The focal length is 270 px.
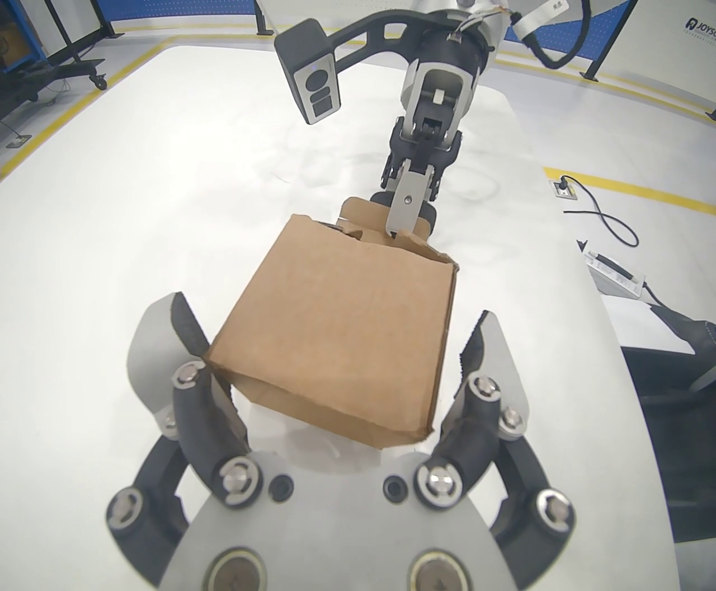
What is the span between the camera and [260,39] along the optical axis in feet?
7.009

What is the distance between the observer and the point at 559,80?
205.0 centimetres

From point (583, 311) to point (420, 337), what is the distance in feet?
0.681

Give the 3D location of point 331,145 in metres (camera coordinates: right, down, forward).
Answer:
(-0.012, -0.179, 0.306)

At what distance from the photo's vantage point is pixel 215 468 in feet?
0.201

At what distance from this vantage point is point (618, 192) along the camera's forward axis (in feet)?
4.284

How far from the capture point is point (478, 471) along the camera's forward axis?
0.065 meters

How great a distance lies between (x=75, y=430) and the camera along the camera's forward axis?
0.470ft

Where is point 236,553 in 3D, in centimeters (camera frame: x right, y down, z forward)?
(-2.0, 4.8, 4.8)

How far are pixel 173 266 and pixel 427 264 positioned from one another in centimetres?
19.2

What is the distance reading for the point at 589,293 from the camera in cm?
22.5

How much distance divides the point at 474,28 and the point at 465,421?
26.4cm

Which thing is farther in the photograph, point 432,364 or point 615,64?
point 615,64

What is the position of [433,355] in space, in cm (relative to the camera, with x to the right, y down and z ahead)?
(3.3, 2.0, 9.7)

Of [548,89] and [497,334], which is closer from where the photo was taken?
[497,334]

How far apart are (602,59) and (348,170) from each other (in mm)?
3479

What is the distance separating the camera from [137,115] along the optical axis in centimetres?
31.5

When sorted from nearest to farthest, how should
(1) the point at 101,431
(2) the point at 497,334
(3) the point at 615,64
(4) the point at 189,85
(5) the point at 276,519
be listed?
(5) the point at 276,519, (2) the point at 497,334, (1) the point at 101,431, (4) the point at 189,85, (3) the point at 615,64

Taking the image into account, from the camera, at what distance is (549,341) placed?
0.648ft

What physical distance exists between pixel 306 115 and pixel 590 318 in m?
0.292

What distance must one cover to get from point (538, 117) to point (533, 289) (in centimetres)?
218.5

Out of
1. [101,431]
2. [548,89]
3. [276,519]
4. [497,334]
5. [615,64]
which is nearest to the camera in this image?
[276,519]

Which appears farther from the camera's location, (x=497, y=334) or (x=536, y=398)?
(x=536, y=398)
